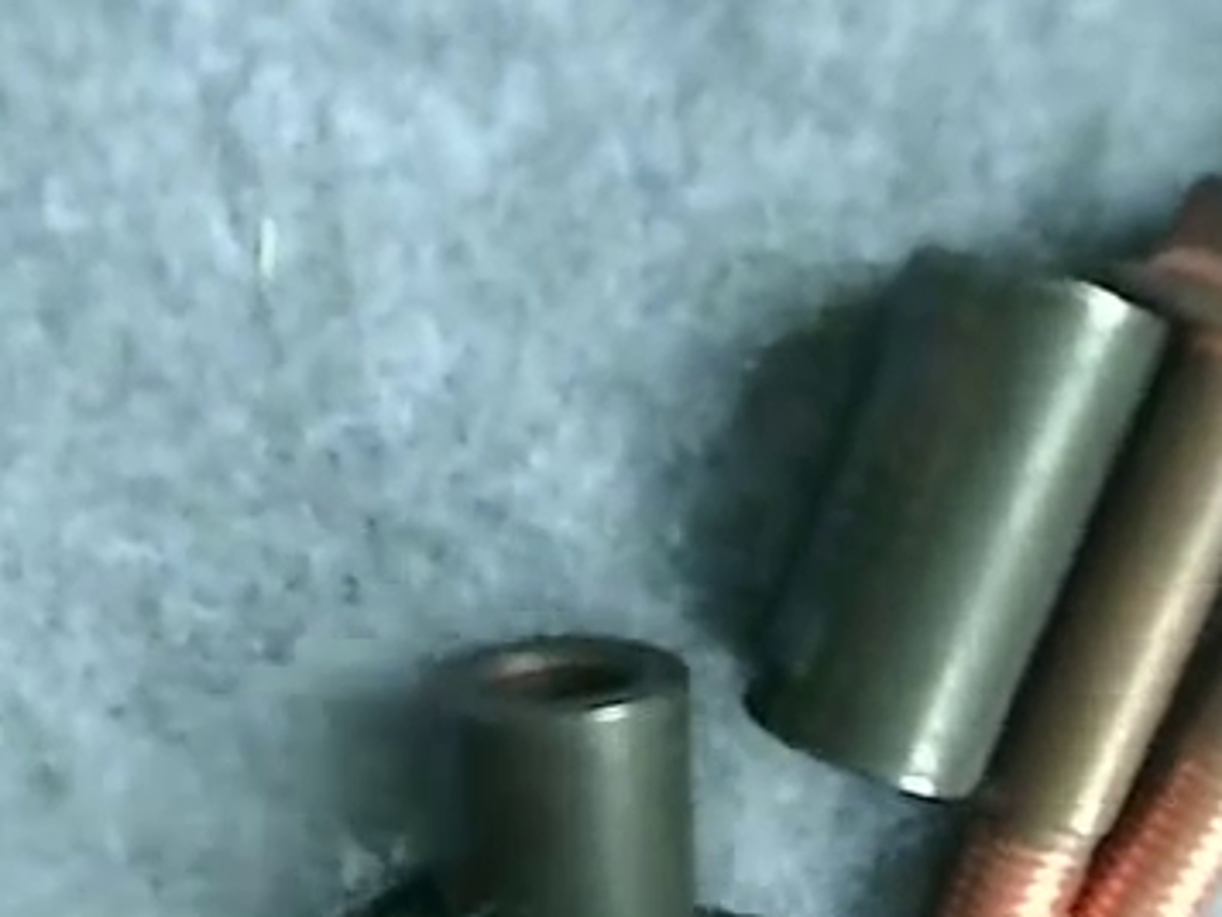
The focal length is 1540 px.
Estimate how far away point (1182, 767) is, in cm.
11.2
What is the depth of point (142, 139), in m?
0.103
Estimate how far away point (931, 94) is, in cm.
10.5
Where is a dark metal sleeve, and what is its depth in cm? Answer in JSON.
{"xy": [568, 846], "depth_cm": 9.9}
